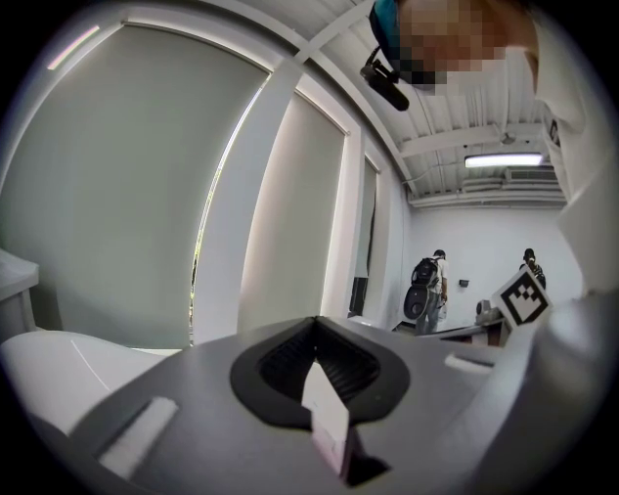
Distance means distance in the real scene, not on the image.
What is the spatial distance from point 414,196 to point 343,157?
1.993 meters

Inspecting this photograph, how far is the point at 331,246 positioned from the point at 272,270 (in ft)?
1.912

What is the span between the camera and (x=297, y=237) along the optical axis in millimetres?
1051

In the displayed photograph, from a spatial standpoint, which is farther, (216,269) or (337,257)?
(337,257)

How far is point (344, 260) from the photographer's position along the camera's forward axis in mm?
1172

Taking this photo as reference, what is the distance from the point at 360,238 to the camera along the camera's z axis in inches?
66.69

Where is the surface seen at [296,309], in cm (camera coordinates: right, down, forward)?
(-9.7, 47.2, 106.6)

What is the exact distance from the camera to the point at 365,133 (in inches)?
52.44

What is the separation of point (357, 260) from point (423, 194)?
2444 mm

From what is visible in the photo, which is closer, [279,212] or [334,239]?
[279,212]

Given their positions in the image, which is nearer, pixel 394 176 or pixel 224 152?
pixel 224 152

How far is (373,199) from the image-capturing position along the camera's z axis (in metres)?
1.870

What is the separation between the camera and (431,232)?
7.748 feet

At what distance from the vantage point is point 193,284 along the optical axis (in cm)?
62.1

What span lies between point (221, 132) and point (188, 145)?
20.7 cm

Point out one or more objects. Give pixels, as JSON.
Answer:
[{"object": "backpack", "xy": [425, 282]}]

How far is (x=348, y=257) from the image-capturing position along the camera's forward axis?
1155 millimetres

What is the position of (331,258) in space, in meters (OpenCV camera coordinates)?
(0.194, 0.097, 1.258)
